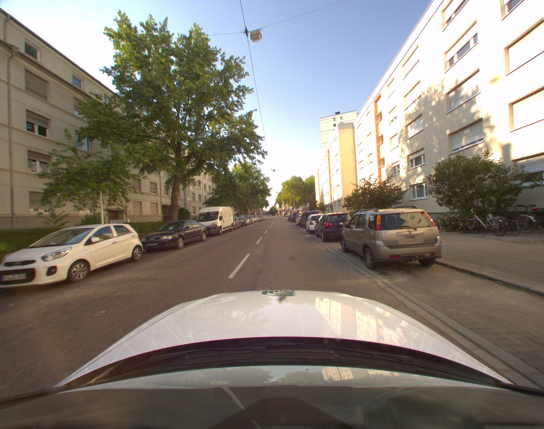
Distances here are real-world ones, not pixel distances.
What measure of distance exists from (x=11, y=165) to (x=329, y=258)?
21.7m

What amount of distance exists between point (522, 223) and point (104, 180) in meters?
21.4

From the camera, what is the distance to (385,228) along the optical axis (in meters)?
4.91

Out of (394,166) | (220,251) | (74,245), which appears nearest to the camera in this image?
(74,245)

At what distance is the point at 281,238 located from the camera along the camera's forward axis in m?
12.9

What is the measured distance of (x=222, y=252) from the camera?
313 inches

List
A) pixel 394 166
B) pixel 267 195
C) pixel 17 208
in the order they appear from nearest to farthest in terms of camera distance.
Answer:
pixel 17 208
pixel 394 166
pixel 267 195

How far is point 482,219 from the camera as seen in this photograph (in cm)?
923

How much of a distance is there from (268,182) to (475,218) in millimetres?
57770

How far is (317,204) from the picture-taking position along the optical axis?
5699cm

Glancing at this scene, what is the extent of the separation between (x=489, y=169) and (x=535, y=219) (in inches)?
111

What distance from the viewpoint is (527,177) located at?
9.81m

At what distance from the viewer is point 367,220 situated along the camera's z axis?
5.50 meters

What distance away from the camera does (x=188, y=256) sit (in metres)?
7.39

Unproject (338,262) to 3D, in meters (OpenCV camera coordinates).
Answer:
(1.87, 1.45, 6.08)

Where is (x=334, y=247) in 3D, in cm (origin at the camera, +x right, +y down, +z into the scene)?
(247, 143, 856)

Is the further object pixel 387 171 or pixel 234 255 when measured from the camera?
pixel 387 171

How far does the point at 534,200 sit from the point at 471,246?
5863 mm

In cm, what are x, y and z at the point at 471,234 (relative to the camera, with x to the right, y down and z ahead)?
(874, 93, 909)

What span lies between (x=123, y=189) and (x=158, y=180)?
19510mm

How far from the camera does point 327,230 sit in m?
10.2

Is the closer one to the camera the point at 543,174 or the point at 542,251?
the point at 542,251

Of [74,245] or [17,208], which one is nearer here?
[74,245]
